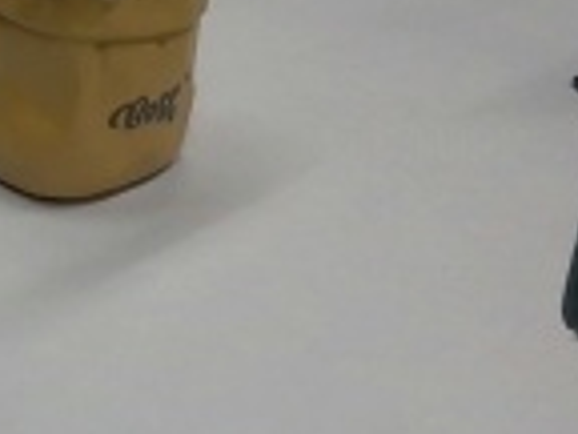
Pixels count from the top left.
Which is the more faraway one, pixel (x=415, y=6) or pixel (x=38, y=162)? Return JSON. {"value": "pixel (x=415, y=6)"}
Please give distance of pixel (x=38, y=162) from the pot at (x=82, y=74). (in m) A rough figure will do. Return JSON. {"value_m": 0.03}
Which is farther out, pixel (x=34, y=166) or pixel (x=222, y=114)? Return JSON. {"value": "pixel (x=222, y=114)"}
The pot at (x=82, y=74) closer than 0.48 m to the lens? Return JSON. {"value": true}
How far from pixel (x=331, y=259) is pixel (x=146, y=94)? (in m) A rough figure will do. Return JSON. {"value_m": 0.08}
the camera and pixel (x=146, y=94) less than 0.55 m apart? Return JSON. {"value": true}
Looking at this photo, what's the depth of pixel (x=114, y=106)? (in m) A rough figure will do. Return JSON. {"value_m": 0.28}
